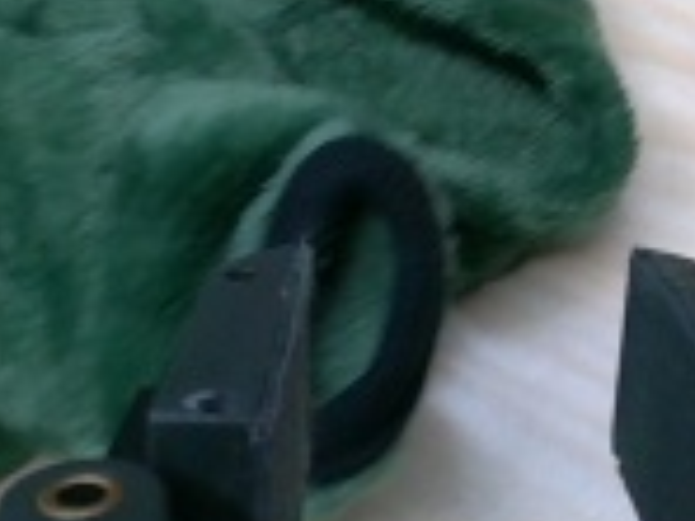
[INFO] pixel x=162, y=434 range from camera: 7 cm
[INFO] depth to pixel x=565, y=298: 19 cm
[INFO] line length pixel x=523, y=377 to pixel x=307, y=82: 7 cm
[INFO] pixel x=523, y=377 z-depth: 18 cm
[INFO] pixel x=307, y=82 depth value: 20 cm
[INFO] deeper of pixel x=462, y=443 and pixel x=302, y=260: pixel x=462, y=443
